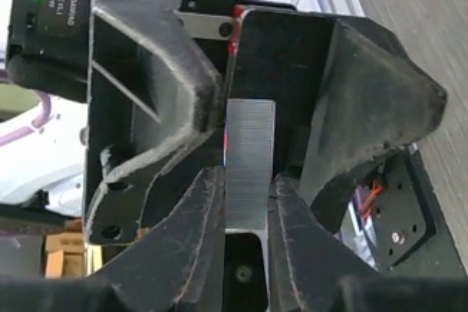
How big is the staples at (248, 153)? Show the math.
True span ≈ 3.4 cm
Opposite edges: (244, 227), (251, 99)
Apparent span = √((251 - 244)² + (227 - 99)²) = 128 px
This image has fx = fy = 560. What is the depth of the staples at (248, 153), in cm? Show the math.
Depth = focal length · true span / apparent span = 560 · 3.4 / 128 = 14.9 cm
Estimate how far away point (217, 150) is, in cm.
22.9
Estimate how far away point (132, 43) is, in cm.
19.7
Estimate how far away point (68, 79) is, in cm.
27.6
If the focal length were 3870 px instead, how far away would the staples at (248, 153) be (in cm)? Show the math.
Depth = focal length · true span / apparent span = 3870 · 3.4 / 128 = 102.8 cm
